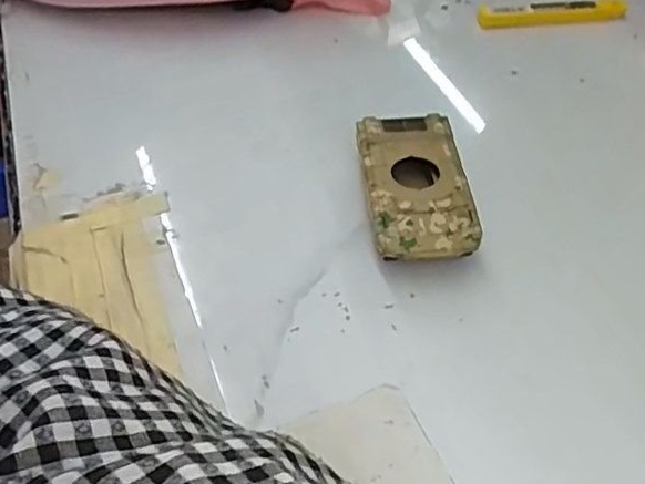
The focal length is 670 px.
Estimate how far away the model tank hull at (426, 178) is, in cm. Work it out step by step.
Edges: (419, 116), (419, 260)
Real span ≈ 7.3 cm
Span in the image = 260 − 116 = 144 px
Depth = focal length × real span / span in the image = 670 × 7.3 / 144 = 34.0 cm
